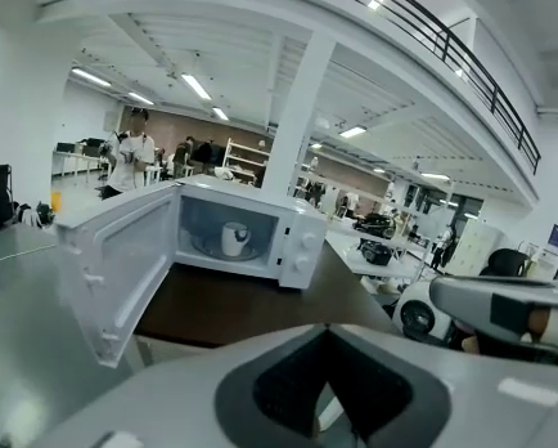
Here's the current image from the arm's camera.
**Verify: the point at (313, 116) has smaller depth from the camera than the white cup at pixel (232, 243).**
No.

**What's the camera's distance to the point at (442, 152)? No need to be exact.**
Close to 281 centimetres.

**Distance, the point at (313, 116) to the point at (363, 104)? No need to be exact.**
The distance is about 179 centimetres.

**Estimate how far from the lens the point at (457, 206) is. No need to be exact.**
Looks like 402 centimetres.

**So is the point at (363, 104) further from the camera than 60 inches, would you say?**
Yes.

